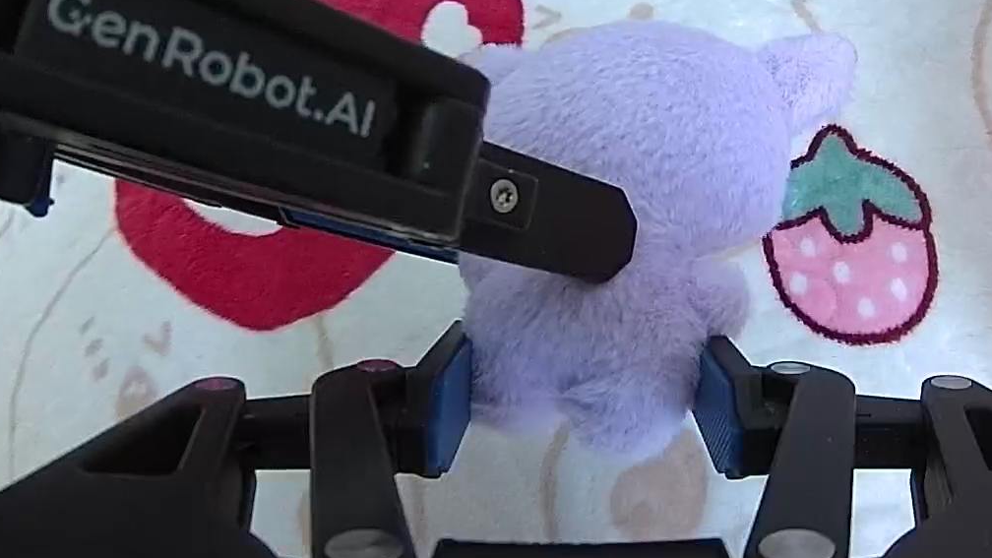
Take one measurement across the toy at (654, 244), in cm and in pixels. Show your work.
Real size: about 8.9 cm
Edge pixels: (650, 457), (660, 21)
Size in pixels = sqrt((660 - 650)^2 + (457 - 21)^2) = 436 px
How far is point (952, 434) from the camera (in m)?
0.075
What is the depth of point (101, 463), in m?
0.067
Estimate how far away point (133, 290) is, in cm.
28.2
